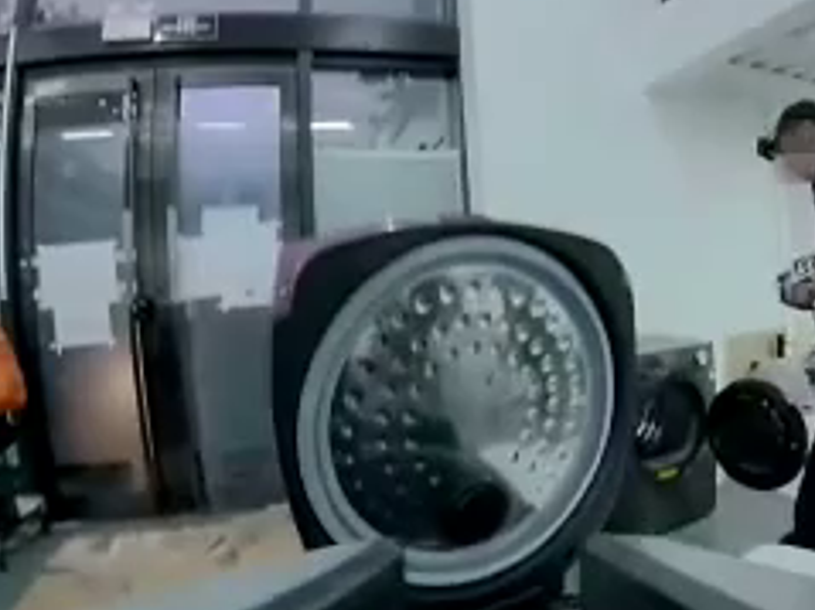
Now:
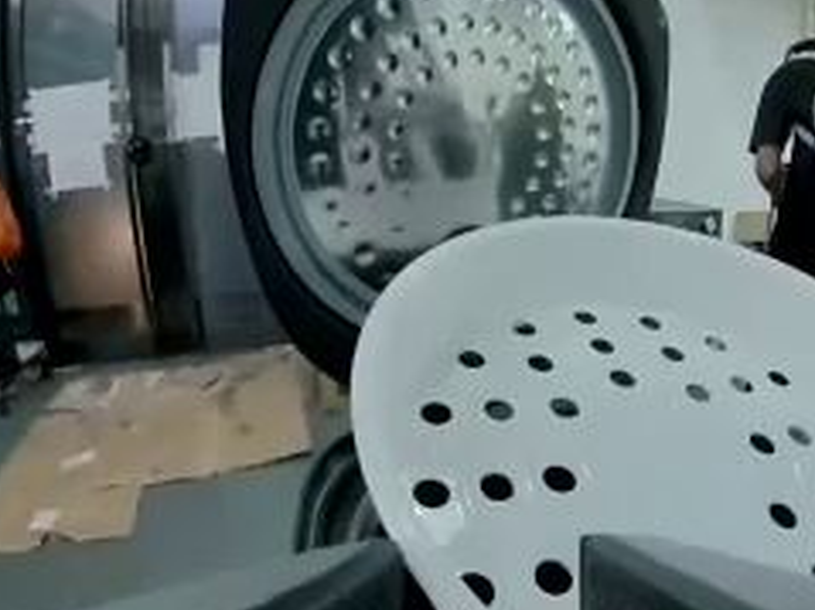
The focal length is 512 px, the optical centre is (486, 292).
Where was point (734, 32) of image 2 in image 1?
[702, 166]
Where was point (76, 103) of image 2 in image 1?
[83, 261]
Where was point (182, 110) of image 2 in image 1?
[185, 271]
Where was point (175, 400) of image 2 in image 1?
[177, 565]
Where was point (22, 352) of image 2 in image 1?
[21, 506]
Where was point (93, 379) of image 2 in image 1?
[93, 537]
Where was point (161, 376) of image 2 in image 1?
[163, 537]
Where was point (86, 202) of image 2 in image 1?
[91, 359]
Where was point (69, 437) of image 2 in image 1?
[70, 599]
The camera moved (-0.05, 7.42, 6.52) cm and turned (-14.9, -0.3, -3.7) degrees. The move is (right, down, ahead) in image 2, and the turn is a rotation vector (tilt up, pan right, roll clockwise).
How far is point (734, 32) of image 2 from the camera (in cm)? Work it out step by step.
Same point in image 1: (702, 166)
Lens distortion: too large to triangulate
Depth by eye ≈ 282.6 cm
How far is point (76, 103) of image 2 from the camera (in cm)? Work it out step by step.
Same point in image 1: (83, 261)
Lens distortion: too large to triangulate
Depth by eye ≈ 210.0 cm
